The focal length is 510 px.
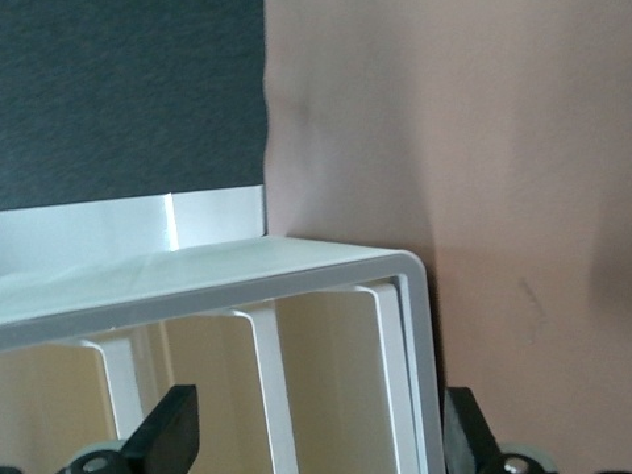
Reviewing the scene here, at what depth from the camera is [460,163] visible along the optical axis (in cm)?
23.3

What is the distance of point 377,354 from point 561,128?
0.162 metres

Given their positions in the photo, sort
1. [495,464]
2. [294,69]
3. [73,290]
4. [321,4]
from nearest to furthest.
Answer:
[495,464] < [73,290] < [321,4] < [294,69]

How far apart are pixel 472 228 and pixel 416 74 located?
89mm

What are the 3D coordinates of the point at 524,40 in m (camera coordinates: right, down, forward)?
(0.076, -0.072, 0.180)

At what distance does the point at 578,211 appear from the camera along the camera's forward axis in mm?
166

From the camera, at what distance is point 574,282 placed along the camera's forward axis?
0.171 m

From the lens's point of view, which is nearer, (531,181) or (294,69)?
(531,181)

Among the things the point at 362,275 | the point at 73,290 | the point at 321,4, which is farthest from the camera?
the point at 321,4

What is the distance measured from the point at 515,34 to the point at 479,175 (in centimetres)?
6.0

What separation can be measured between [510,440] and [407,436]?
69mm

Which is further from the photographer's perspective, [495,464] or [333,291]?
[333,291]

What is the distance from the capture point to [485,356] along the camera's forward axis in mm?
233

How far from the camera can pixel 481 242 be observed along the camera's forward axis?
22.4cm

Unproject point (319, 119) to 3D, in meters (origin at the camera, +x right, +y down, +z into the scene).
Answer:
(0.003, -0.100, 0.431)

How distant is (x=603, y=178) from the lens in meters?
0.153

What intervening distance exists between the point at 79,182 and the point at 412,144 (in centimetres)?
268.2

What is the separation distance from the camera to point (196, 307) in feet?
0.762

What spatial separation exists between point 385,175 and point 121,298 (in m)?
0.168

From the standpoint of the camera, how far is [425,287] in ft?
0.888

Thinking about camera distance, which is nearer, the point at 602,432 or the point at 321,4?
the point at 602,432

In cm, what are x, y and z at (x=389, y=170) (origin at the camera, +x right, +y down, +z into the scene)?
(4.5, -4.1, 30.9)

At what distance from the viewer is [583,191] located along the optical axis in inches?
6.37
